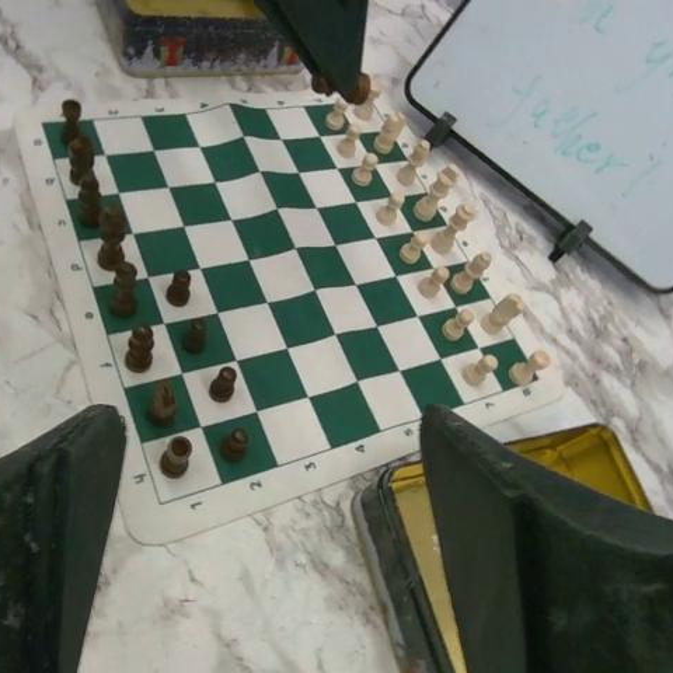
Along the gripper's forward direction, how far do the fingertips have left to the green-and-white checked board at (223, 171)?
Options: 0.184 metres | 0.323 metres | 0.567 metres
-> 0.323 metres
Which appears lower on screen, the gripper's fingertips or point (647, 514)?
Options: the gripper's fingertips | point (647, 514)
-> point (647, 514)
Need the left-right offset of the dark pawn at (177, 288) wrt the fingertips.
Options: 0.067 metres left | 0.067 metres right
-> 0.067 metres left
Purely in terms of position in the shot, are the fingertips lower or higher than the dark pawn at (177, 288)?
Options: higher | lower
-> lower
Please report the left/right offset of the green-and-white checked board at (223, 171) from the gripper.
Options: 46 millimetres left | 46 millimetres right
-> 46 millimetres left
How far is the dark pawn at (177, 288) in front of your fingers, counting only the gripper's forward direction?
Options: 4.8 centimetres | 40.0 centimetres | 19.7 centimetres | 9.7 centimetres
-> 19.7 centimetres
